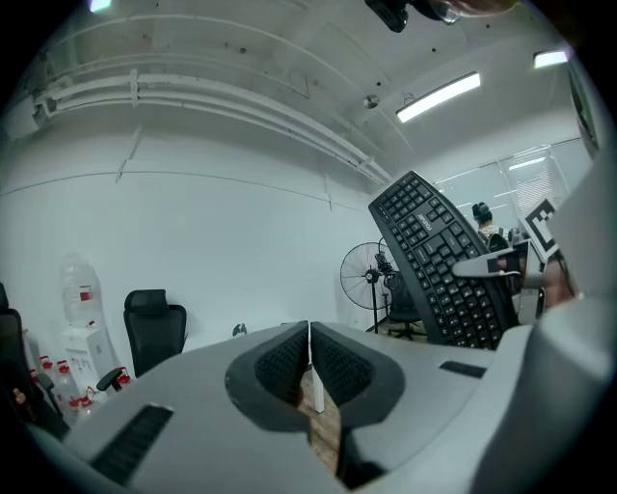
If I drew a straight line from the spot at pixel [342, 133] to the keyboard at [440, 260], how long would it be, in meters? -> 2.55
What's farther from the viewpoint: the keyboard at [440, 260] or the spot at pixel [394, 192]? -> spot at pixel [394, 192]
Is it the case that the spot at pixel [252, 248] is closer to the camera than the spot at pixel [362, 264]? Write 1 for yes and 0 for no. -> 1
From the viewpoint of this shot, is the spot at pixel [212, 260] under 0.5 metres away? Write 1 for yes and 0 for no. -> 0
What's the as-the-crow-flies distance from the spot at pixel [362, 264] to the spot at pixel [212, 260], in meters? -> 1.52
